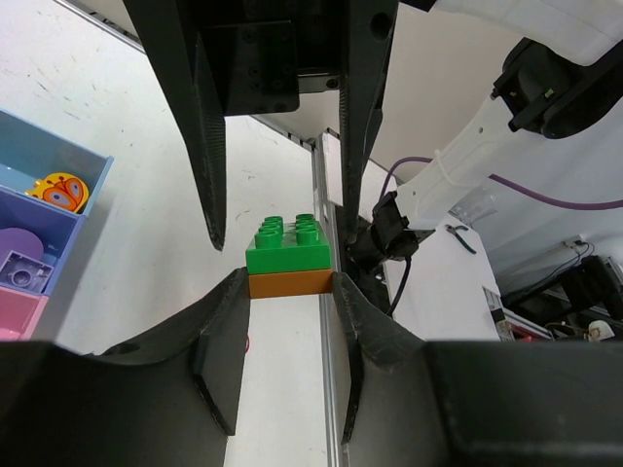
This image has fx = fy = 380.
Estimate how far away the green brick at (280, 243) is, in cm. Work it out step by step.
Physical span ≈ 3.0 cm
Edge pixels: (249, 246), (327, 240)
Span in pixels = √((327 − 249)² + (246 − 240)²) = 78 px
Distance = focal length × physical span / span in pixels = 380 × 3.0 / 78 = 14.6 cm
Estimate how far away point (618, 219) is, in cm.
217.9
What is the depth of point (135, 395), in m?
0.05
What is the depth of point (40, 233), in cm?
32.8
